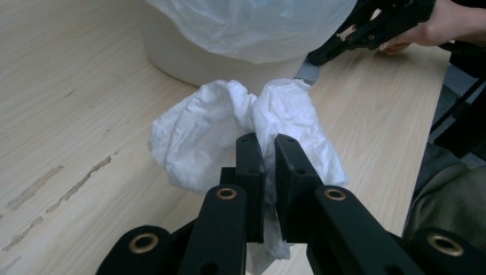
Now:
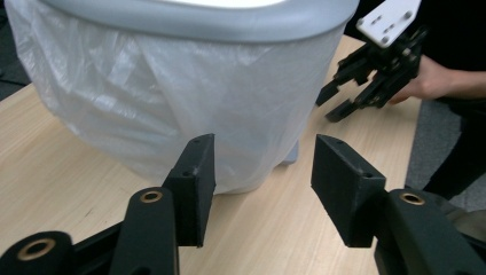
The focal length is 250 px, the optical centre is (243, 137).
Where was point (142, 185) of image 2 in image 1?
[139, 75]
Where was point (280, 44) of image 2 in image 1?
out of view
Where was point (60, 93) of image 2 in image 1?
out of view
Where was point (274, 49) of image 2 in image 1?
out of view
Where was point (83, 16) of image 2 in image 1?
out of view
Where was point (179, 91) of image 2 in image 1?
out of view
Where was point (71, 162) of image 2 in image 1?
[52, 37]
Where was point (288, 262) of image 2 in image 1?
hidden
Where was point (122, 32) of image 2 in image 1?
out of view
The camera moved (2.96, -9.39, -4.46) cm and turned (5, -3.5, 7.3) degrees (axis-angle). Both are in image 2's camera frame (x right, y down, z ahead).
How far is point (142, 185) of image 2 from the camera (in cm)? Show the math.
Match in image 1: (139, 75)
Lens distortion: small
Corrected for the turn = (139, 75) rotated by (-5, 3.5, -7.3) degrees = (153, 111)
Shift in y = 111 − 185 = -74 px
Pixels from centre = 111 − 137 = -26 px
Depth = (focal length × move down − pixels from centre × move ahead) ÷ shift = (250 × (-9.39) − (-26) × (-4.46)) ÷ (-74) = (-2347.5 − 115.96) ÷ (-74) = -2463.46 ÷ (-74) = 33.3 cm
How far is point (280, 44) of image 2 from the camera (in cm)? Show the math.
Match in image 1: out of view, so can't triangulate
Depth by eye ≈ 13.3 cm
